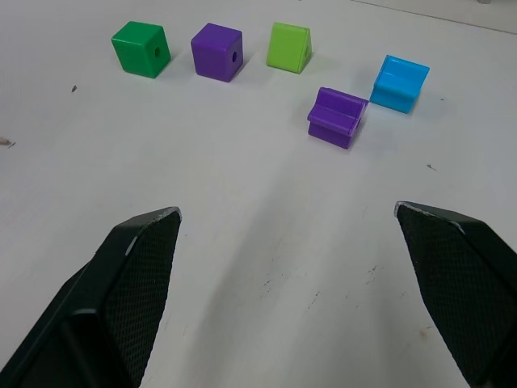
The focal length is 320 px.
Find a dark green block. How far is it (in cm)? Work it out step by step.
Position in the image: (141, 48)
Edge pixels: (133, 21), (148, 77)
Apparent size = √((148 - 133)² + (77 - 21)²) = 58 px
Actual size ≈ 4.2 cm
Depth = focal length × actual size / apparent size = 320 × 4.2 / 58 = 23.2 cm
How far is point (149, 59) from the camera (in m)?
0.233
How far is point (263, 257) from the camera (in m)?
0.169
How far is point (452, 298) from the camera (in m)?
0.074
